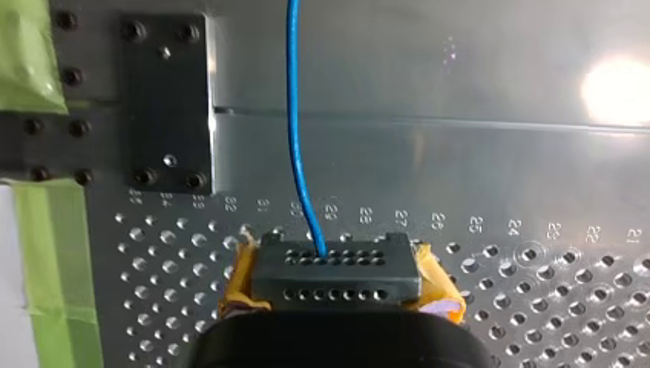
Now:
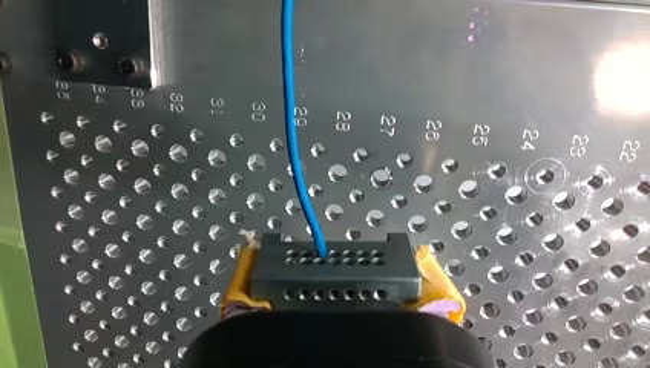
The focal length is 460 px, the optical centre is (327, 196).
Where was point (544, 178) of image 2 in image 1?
[529, 256]
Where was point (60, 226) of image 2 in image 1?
[128, 304]
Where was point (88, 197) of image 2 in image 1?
[153, 279]
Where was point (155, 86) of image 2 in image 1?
[214, 193]
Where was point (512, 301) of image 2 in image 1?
[510, 353]
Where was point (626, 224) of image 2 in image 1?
[596, 289]
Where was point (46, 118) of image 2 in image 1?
[120, 218]
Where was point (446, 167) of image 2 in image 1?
[450, 249]
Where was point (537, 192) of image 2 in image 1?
[524, 267]
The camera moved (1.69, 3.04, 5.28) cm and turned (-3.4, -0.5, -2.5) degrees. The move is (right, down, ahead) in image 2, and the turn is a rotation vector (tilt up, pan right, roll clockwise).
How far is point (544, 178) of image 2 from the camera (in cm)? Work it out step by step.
In image 1: (529, 256)
Lens distortion: small
With the camera's turn undone = (529, 256) rotated by (3.4, 0.5, 2.5) degrees = (530, 237)
Disparity in y = 237 − 178 = 59 px
Pixels from centre = 237 − 196 = 41 px
Depth = (focal length × move down − pixels from centre × move ahead) / disparity = (460 × 3.04 − 41 × 5.28) / 59 = (1398.4 − 216.48) / 59 = 1181.92 / 59 = 20.0 cm
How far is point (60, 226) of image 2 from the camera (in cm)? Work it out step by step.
In image 1: (128, 304)
Lens distortion: small
With the camera's turn undone = (128, 304) rotated by (3.4, 0.5, 2.5) degrees = (131, 267)
Disparity in x = 131 − 60 = 71 px
Pixels from centre = 131 − 327 = -196 px
Depth = (focal length × move right − pixels from centre × move ahead) / disparity = (460 × 1.69 − (-196) × 5.28) / 71 = (777.4 − (-1034.88)) / 71 = 1812.28 / 71 = 25.5 cm
